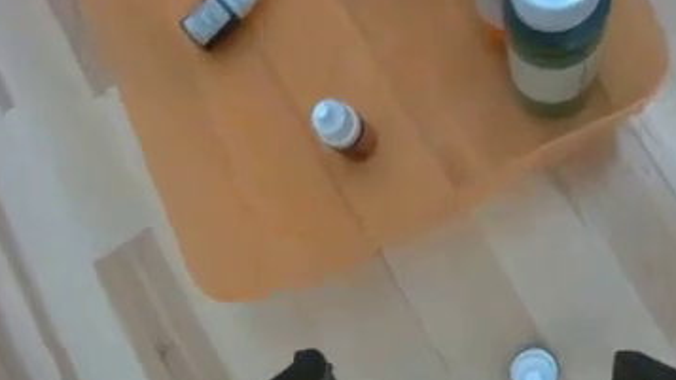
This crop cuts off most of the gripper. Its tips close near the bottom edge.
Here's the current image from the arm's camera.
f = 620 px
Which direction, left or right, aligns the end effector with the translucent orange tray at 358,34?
left
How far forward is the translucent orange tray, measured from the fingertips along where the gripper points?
216 millimetres
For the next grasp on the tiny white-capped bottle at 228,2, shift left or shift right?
left
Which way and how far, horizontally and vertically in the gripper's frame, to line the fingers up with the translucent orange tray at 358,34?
left by 39 millimetres; up by 57 millimetres
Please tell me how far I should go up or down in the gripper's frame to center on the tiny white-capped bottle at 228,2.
up by 72 millimetres
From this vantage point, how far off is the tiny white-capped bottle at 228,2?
285 millimetres
